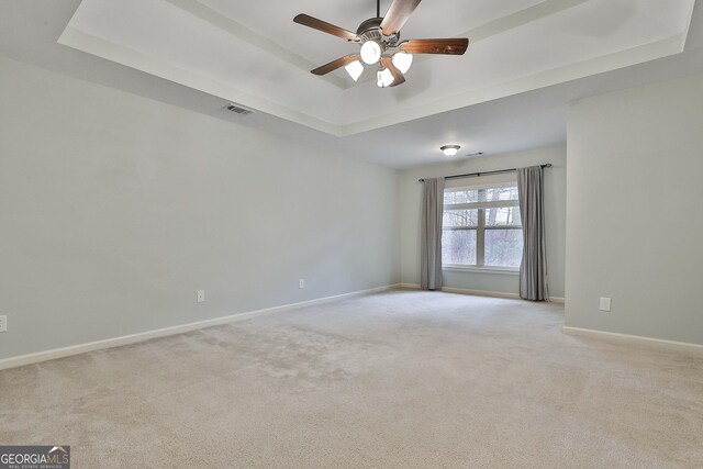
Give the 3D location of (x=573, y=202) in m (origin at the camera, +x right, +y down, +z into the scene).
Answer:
(2.24, -0.32, 3.51)

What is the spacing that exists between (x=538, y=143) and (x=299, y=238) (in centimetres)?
374

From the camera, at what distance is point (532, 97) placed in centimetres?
336

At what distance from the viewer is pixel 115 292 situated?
3.15 m

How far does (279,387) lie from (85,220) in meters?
2.26

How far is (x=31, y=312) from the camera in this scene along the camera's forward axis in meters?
2.72

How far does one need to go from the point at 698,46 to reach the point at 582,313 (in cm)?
235

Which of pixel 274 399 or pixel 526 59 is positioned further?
pixel 526 59

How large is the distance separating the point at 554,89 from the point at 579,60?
289 millimetres

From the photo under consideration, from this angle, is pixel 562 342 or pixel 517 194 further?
pixel 517 194

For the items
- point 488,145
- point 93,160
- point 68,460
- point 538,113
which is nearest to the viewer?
point 68,460

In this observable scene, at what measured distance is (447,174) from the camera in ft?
21.0

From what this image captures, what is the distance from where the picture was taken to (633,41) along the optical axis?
2.70 meters

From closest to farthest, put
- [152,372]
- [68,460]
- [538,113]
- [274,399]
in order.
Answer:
[68,460], [274,399], [152,372], [538,113]

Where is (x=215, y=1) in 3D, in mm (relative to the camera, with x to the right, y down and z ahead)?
(-1076, -1848, 2762)

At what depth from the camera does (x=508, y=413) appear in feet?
6.29

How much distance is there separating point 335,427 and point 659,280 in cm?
314

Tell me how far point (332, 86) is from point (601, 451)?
13.3 feet

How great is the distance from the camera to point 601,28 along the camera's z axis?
8.95ft

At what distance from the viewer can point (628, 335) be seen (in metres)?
3.20

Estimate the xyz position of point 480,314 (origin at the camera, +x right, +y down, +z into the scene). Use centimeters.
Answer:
(163, 101, 439)

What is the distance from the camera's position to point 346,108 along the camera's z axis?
4461 millimetres

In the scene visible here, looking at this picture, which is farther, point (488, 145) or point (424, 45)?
point (488, 145)
